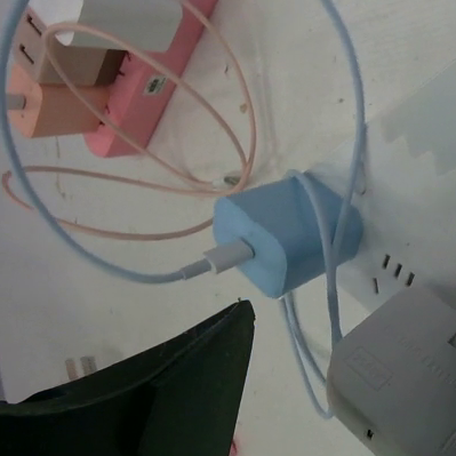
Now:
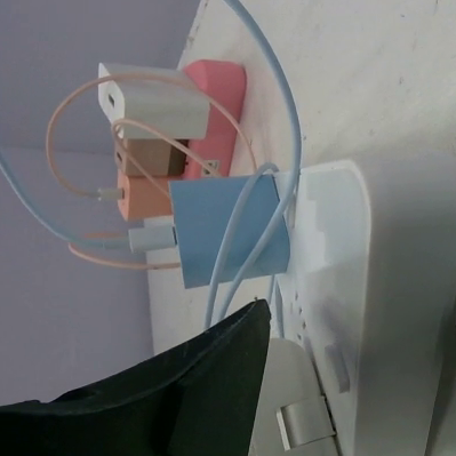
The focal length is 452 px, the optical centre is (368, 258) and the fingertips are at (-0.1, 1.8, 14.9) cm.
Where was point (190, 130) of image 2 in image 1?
[155, 41]
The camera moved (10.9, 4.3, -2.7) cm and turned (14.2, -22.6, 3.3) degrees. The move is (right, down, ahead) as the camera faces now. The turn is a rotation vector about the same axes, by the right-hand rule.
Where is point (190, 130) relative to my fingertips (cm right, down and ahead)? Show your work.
In image 1: (155, 41)
Lens distortion: small
Without the rotation = (155, 41) rotated by (-14.2, 22.6, -3.3) degrees = (349, 186)
Shift in x = 349 - 190 = 159 px
Pixels from centre = 349 - 368 = -19 px
Depth = (focal length · move right - pixels from centre · move ahead) / shift = (452 · 10.9 - (-19) · (-2.7)) / 159 = (4926.8 - 51.3) / 159 = 4875.5 / 159 = 30.7 cm
Right of the camera ≈ -12.2 cm
Down from the camera ≈ -8.8 cm
Offset = (right, down, depth) - fingertips = (-12.2, -8.8, 30.7) - (-0.1, 1.8, 14.9) = (-12.1, -10.6, 15.8) cm
Is that point where the fingertips would close? no
